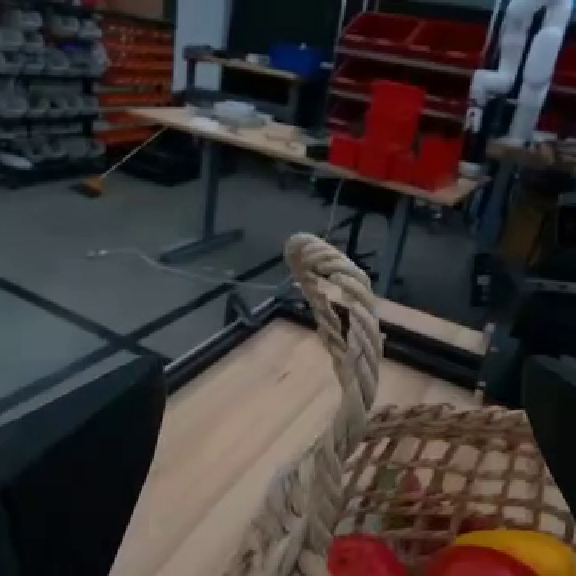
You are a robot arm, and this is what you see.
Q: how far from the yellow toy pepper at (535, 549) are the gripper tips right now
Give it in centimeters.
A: Distance is 28.2 cm.
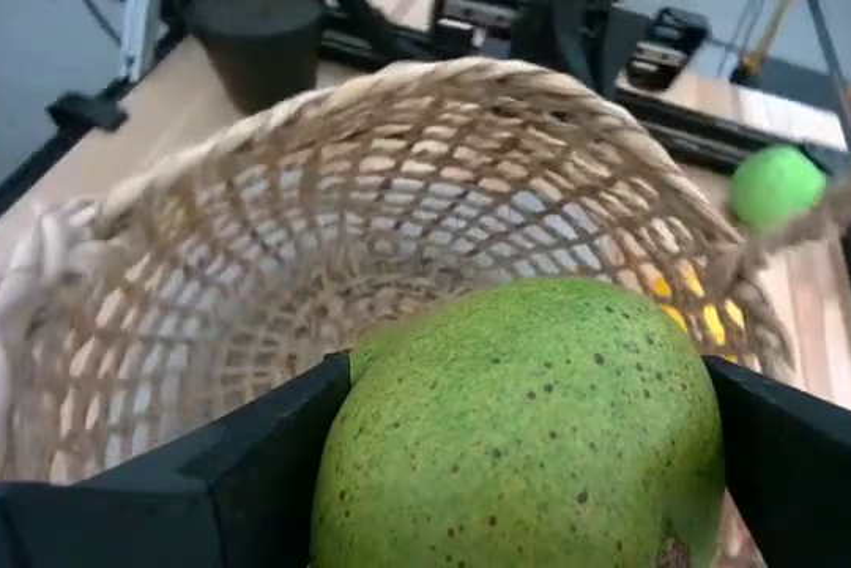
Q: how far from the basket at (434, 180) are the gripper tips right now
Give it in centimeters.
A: Distance is 25.7 cm.
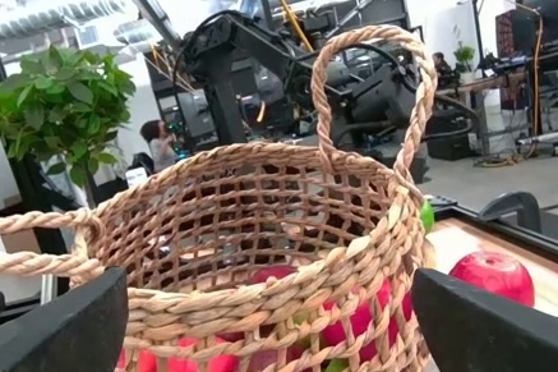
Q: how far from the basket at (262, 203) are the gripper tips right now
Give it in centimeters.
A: Distance is 37.5 cm.
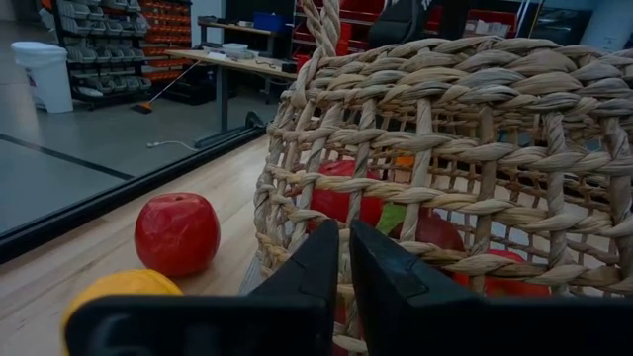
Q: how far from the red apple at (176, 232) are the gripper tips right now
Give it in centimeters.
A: Distance is 24.3 cm.
